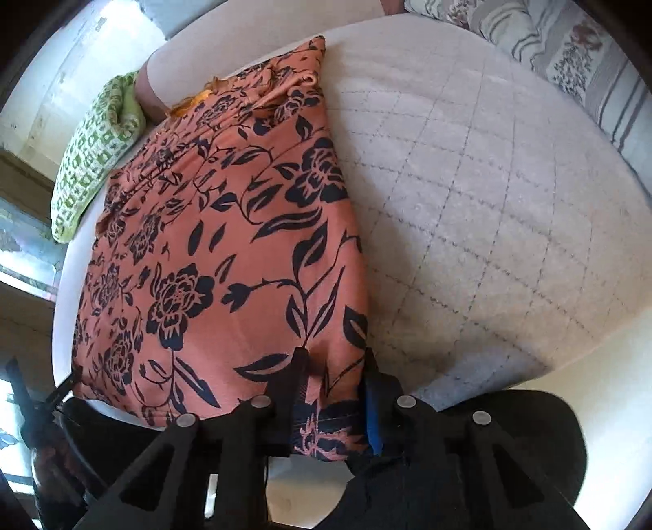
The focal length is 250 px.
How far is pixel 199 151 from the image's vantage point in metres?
0.231

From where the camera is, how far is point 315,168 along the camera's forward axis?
15.8 cm

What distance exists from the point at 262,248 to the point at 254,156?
0.097 metres

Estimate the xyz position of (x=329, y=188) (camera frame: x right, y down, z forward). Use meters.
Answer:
(0.002, -0.059, 0.146)

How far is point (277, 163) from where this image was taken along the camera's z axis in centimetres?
17.5

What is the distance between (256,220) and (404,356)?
0.403 feet

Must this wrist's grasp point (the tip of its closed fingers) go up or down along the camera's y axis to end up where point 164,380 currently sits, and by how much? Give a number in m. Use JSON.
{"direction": "down", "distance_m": 0.034}

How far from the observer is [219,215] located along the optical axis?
0.568 feet

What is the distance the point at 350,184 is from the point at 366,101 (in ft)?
0.367

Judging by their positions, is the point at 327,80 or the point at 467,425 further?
the point at 327,80

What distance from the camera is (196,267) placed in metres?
0.164

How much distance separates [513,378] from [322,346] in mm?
106

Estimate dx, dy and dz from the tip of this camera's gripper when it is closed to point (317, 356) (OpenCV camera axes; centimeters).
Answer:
(-0.5, -0.4, -1.8)

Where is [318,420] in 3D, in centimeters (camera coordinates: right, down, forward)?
(-0.4, 6.0, 10.0)

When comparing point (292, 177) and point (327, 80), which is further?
point (327, 80)

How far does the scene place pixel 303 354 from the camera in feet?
0.353

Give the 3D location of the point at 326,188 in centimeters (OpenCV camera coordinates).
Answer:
(0.0, -6.0, 14.8)

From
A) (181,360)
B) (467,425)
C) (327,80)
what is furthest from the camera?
(327,80)

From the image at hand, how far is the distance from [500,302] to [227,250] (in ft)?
0.552

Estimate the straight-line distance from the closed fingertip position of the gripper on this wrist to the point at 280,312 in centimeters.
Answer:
3.4

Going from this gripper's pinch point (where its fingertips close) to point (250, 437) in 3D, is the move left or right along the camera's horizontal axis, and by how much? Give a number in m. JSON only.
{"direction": "left", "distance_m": 0.023}

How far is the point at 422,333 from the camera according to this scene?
0.122 meters

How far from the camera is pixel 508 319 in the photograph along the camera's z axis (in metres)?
0.104

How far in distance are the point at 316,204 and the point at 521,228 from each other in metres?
0.128

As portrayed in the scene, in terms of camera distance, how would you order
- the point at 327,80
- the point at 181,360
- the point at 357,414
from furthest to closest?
1. the point at 327,80
2. the point at 181,360
3. the point at 357,414

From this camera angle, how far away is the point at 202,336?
140 millimetres
